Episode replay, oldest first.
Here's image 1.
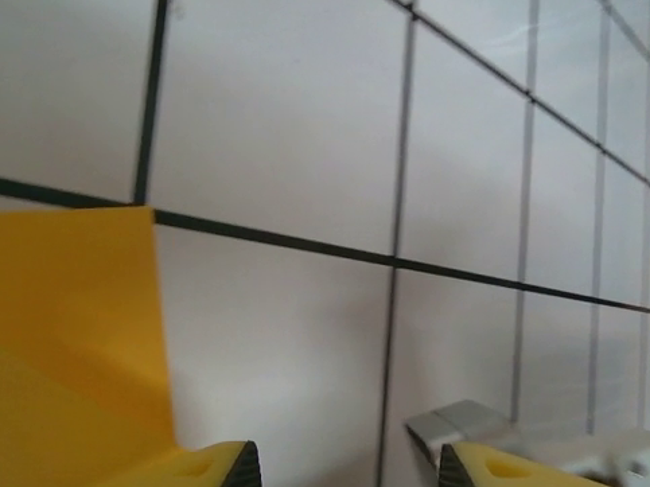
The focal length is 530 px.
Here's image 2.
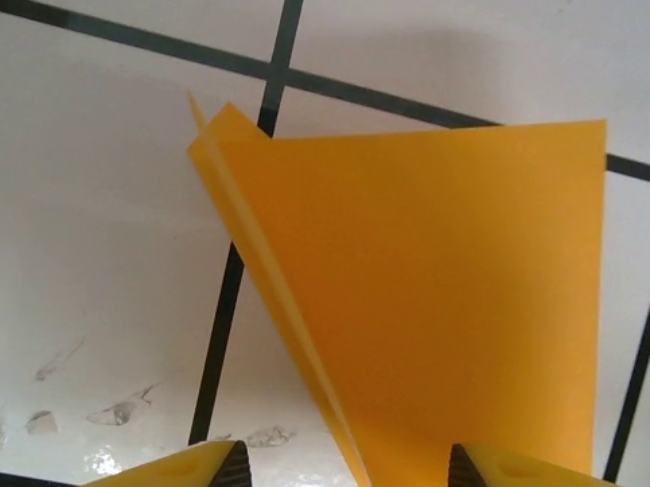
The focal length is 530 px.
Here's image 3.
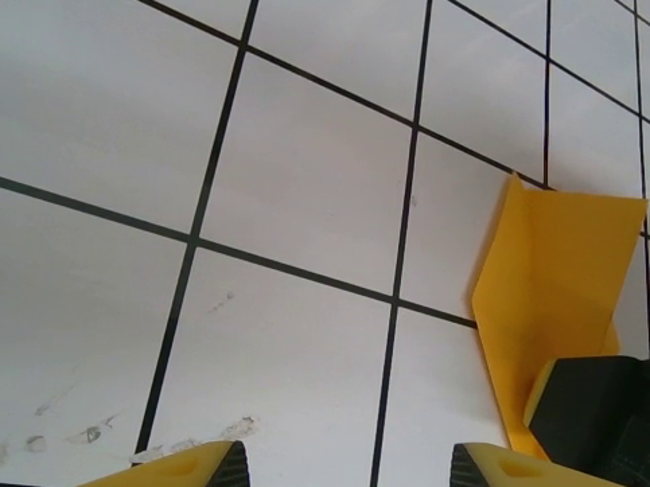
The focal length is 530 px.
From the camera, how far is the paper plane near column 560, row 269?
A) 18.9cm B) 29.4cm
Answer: B
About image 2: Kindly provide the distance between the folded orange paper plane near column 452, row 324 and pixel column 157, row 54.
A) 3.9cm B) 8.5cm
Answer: B
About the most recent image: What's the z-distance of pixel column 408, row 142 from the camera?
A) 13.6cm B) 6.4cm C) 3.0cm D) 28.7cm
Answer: D
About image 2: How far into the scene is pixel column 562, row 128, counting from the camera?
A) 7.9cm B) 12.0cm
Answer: B
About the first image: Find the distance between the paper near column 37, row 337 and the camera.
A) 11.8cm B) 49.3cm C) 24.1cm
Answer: A
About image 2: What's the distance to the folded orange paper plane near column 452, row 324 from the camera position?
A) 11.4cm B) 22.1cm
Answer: A
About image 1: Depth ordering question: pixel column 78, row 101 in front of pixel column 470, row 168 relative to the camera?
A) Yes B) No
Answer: A
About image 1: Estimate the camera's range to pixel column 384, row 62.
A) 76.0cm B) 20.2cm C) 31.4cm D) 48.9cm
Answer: B
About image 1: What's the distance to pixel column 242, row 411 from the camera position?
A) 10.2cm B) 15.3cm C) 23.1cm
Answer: B
